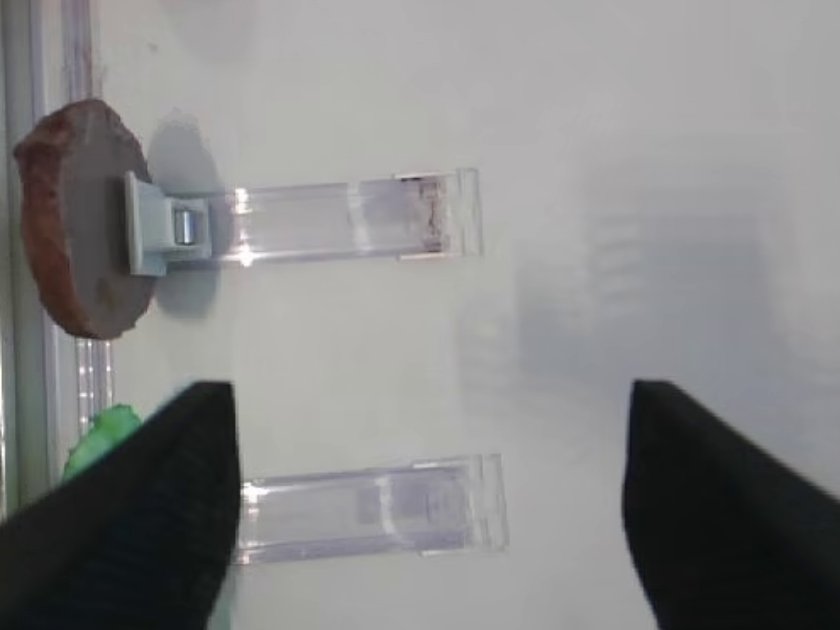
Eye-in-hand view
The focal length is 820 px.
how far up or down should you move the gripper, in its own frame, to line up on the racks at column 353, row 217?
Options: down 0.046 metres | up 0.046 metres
down 0.046 metres
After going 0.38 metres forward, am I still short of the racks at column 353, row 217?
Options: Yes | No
No
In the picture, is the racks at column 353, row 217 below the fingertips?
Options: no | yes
no
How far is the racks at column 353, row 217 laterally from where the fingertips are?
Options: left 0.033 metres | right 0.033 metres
left 0.033 metres
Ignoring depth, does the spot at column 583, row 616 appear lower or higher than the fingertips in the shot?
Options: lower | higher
lower
